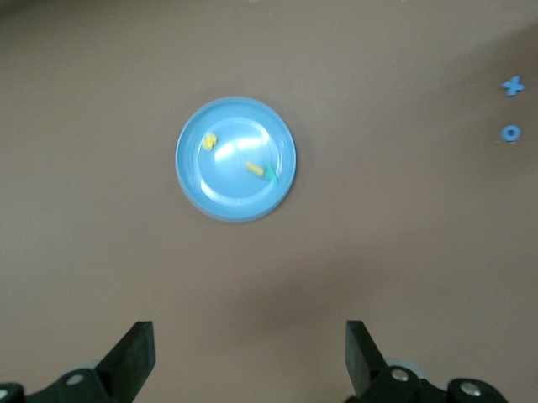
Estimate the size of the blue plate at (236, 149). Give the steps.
True span ≈ 20.2 cm
Edges: (235, 97), (235, 221)
Apparent span = 221 - 97 = 124 px
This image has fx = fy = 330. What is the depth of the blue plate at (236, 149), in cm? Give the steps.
Depth = focal length × true span / apparent span = 330 × 20.2 / 124 = 53.8 cm
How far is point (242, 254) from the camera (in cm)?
56.9
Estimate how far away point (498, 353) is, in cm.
56.3
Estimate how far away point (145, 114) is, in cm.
55.7
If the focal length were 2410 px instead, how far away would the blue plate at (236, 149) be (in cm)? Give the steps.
Depth = focal length × true span / apparent span = 2410 × 20.2 / 124 = 392.6 cm
